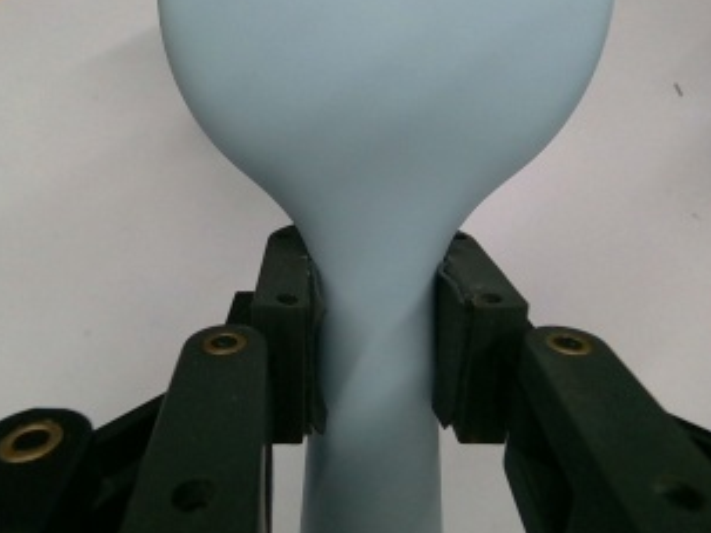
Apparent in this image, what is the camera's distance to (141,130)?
0.273m

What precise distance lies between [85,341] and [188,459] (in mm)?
198

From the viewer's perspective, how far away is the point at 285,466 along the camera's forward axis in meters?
0.205

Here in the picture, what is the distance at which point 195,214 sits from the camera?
0.253 meters

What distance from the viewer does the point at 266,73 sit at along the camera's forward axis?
0.068 m

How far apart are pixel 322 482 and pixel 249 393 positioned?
43mm

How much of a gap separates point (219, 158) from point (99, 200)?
6.4cm

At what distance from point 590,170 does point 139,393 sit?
0.257 m

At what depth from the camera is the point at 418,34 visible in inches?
2.58

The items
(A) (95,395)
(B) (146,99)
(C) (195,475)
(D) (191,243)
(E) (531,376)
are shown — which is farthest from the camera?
(B) (146,99)

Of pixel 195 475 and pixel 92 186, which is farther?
pixel 92 186

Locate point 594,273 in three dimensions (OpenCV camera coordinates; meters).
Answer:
(0.119, 0.004, 0.259)

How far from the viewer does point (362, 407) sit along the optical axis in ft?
0.308

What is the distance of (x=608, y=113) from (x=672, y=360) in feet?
0.488

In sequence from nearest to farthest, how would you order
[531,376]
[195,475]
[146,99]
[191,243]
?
[195,475], [531,376], [191,243], [146,99]

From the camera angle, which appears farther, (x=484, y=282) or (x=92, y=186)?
(x=92, y=186)

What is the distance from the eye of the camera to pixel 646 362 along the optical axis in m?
0.240

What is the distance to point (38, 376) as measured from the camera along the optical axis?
212 mm

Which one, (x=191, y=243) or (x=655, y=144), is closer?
(x=191, y=243)

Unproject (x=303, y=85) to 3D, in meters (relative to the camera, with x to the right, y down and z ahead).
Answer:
(-0.007, -0.024, 0.068)

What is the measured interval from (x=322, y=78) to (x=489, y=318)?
1.74 inches

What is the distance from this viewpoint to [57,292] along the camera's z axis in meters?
0.229

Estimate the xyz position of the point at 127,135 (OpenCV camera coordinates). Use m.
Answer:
(-0.124, -0.072, 0.271)
